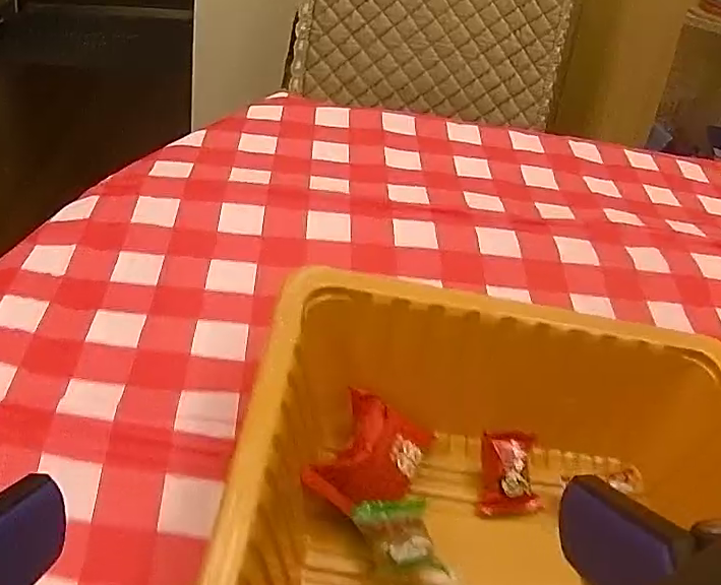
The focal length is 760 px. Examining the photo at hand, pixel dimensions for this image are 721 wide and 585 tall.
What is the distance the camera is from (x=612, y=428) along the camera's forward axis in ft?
1.14

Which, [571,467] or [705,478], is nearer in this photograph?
[705,478]

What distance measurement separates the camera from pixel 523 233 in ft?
1.64

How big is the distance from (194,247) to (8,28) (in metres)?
2.77

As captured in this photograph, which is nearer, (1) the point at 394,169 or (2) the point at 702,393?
(2) the point at 702,393

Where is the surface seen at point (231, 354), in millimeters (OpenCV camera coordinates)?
(-65, 31, 376)

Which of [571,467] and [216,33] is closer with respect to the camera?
[571,467]

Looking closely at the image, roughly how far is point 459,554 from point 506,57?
39.47 inches

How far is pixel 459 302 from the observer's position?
12.97 inches

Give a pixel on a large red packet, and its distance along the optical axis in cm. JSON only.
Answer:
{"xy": [370, 458], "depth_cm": 30.2}

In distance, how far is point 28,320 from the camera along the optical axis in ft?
1.21

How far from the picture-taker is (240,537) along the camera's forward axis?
22.5cm

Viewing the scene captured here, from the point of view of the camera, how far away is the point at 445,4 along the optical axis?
1111 millimetres

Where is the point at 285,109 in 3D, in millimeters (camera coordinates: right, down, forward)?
(-61, -151, 608)

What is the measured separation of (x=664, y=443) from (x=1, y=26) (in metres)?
3.03

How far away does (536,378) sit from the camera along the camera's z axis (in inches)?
13.33

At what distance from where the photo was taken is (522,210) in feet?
1.74

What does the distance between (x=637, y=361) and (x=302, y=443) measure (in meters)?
0.16

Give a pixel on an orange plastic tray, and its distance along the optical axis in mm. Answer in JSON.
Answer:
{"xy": [497, 321], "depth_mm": 329}
